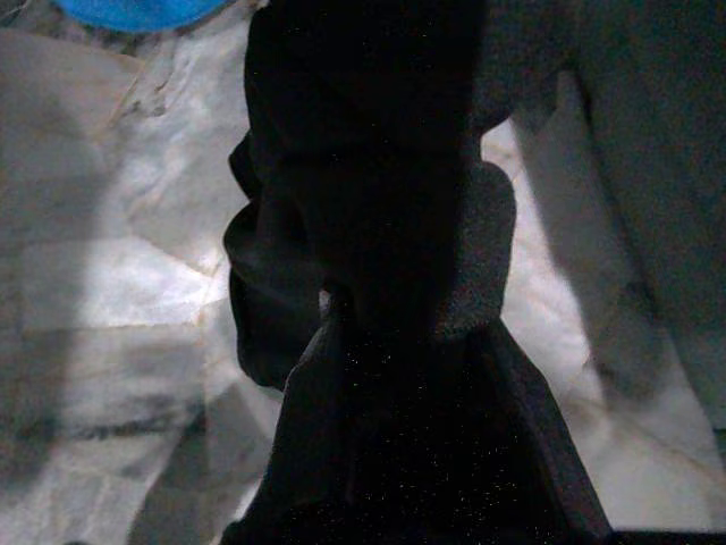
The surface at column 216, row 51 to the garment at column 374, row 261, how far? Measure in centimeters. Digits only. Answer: 96.3
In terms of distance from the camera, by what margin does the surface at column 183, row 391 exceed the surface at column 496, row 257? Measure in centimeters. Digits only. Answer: 58.1
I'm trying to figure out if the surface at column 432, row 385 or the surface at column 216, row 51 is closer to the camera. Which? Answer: surface at column 432, row 385
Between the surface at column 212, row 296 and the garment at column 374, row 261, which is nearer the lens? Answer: garment at column 374, row 261
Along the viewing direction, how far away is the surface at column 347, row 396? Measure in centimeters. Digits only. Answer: 6.2
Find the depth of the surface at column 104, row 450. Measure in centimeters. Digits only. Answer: 61.8
